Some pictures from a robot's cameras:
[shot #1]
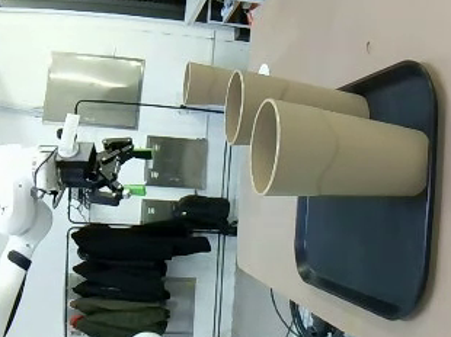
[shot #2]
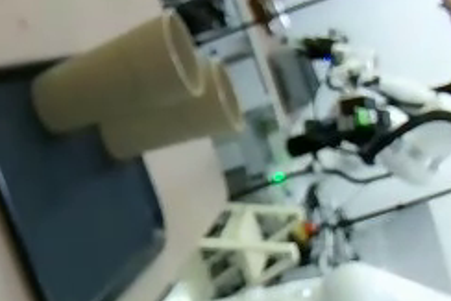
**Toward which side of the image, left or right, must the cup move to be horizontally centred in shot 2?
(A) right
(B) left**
(A) right

